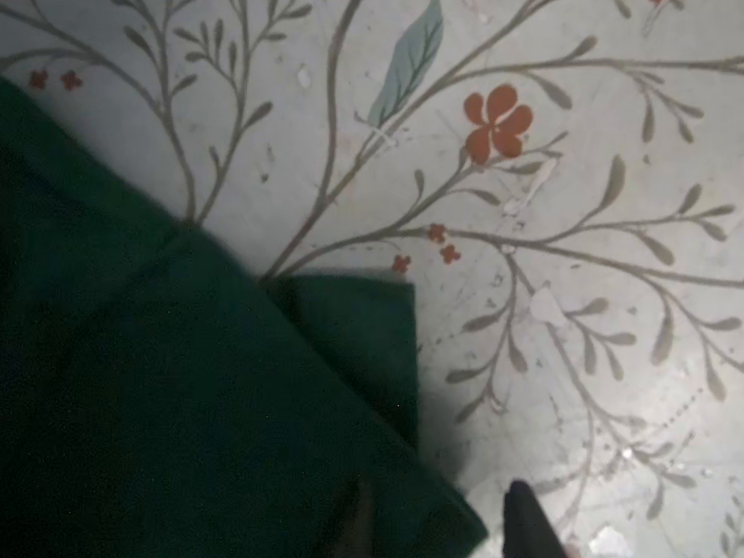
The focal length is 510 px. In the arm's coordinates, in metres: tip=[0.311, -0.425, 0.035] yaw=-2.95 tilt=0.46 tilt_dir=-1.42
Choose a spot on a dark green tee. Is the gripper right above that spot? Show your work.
Dark green tee: at (45, 438)
Where the gripper would land: (429, 488)
Error right in the picture ≈ -0.074 m
Error up in the picture ≈ 0.013 m
Picture right, in the arm's axes = (cos(yaw), sin(yaw)) = (cos(-2.95), sin(-2.95)) = (-0.982, -0.190)
Picture up, in the arm's axes = (-sin(yaw), cos(yaw)) = (0.190, -0.982)
Move = error right * picture right + error up * picture up = -0.074 * (-0.982, -0.190) + 0.013 * (0.190, -0.982) = (0.075, 0.001) m
New position = tip + move = (0.311, -0.425) + (0.075, 0.001) = (0.386, -0.424) m
Length of the move = sqrt(0.075^2 + 0.001^2) = 0.075 m
Lined up (within 0.02 m)? 0.075 >= 0.02, so no
